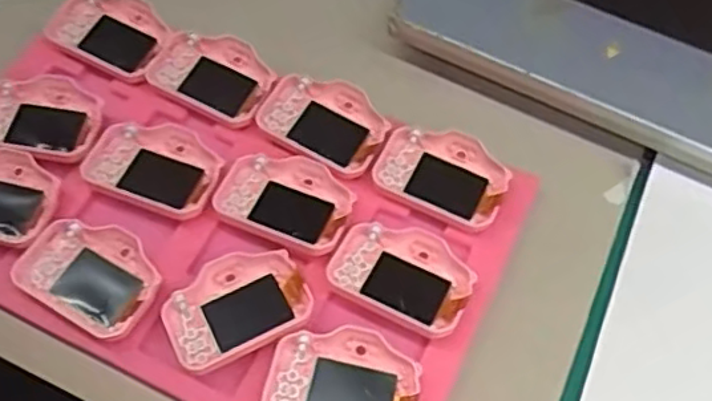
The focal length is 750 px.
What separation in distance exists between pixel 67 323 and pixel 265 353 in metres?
0.122

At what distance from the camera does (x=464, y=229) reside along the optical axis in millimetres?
477

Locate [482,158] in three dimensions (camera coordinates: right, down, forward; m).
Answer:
(0.084, -0.028, 0.492)

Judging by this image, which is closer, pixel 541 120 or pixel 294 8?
pixel 541 120

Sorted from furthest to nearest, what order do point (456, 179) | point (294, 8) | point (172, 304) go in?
point (294, 8) → point (456, 179) → point (172, 304)

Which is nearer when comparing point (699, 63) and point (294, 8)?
point (699, 63)

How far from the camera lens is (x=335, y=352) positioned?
43.4 cm

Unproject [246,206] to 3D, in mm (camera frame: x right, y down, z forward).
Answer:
(-71, 4, 482)

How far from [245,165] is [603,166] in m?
0.244

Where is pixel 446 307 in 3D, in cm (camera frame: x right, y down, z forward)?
(5.5, 6.4, 44.8)

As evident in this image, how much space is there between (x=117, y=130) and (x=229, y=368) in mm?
179

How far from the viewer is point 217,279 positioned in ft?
1.501

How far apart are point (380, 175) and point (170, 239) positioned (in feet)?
0.462

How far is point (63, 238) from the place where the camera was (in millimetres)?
463

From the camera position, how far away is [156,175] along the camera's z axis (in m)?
0.510

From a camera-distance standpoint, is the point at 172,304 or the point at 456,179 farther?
the point at 456,179

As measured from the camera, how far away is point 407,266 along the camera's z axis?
463 mm

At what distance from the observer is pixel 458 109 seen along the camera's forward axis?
21.62 inches

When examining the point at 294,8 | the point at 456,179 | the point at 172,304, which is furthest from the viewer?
the point at 294,8

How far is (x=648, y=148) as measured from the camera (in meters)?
0.510

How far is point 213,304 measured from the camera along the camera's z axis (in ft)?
1.481

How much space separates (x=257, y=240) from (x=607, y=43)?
27.0 cm

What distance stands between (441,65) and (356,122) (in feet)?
0.250
